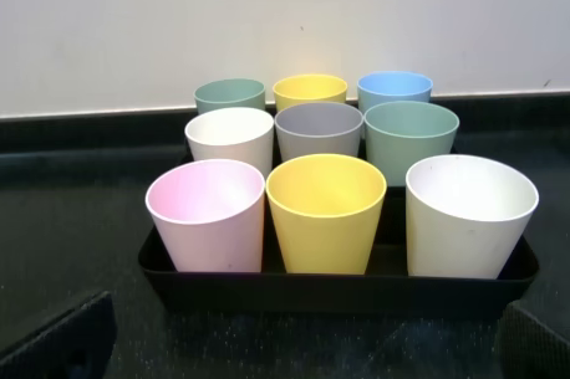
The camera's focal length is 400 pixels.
[request] Which way should the tray near [381, 292] be pushed to move it toward the nearest side edge of the photo, right or left?
[reply] right
[request] To slide the tray near [381, 292] away from the centre of the photo, which side of it should you push on, left or right?
[reply] left
[request] In photo terms, if a rope tied to the white cup near [472, 196] is pulled rightwards, does the white cup near [472, 196] move toward the centre or away from the centre?
[reply] away from the centre
[request] Is the strip of image to the left of the white cup near [472, 196] narrower than the strip to its right?
[reply] no
